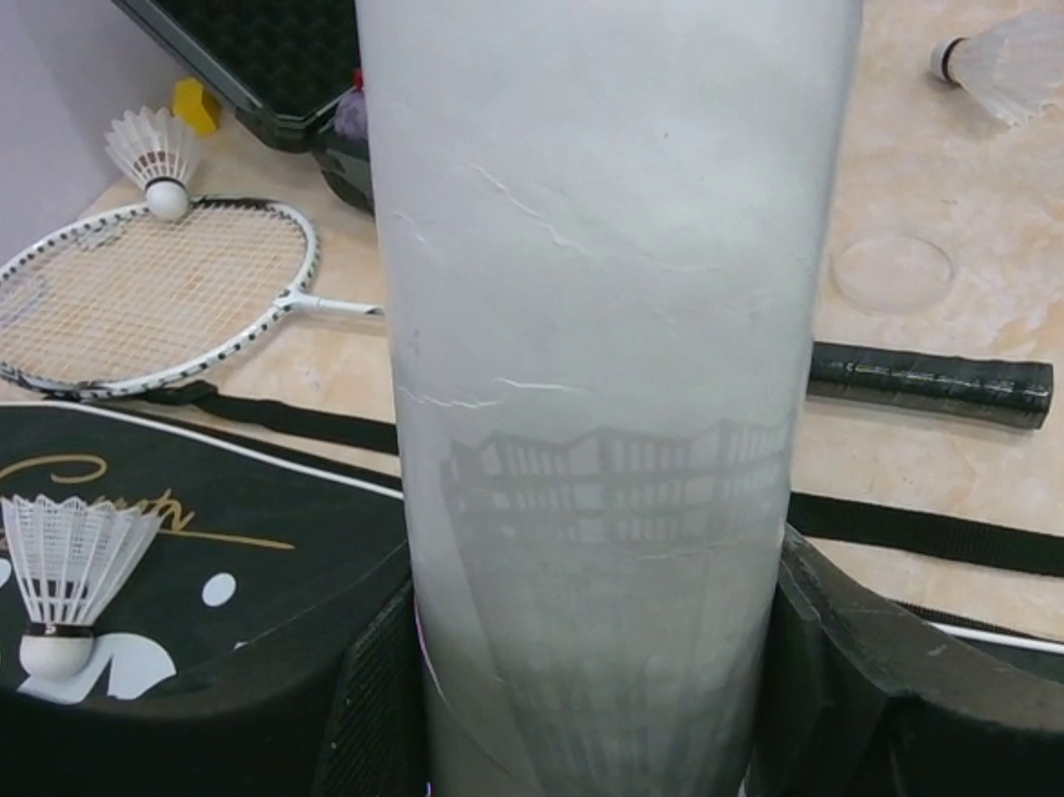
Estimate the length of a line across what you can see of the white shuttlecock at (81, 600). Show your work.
True size: about 7.7 cm
Opposite edges: (81, 501), (81, 667)
Size in pixels = 667 - 501 = 166 px
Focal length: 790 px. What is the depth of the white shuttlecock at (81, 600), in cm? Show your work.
Depth = focal length * true size / size in pixels = 790 * 7.7 / 166 = 36.6 cm
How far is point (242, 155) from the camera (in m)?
0.614
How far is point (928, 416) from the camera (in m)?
0.370
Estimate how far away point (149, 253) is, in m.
0.556
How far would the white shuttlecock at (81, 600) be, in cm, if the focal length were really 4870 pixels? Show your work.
Depth = focal length * true size / size in pixels = 4870 * 7.7 / 166 = 225.9 cm
